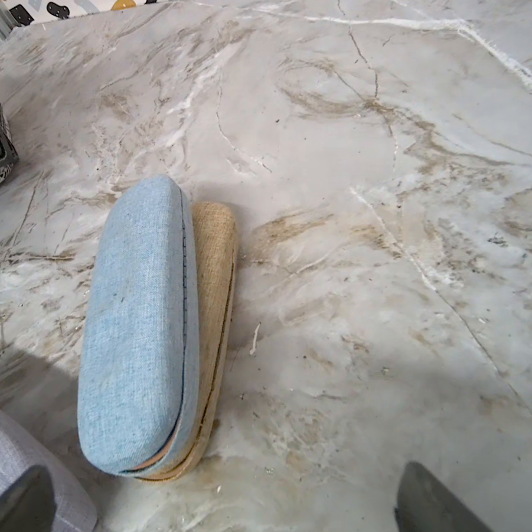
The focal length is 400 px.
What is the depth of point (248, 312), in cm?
25.0
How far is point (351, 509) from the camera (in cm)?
18.0
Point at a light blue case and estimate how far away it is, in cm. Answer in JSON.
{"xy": [137, 392], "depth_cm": 17.1}
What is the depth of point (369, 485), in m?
0.182
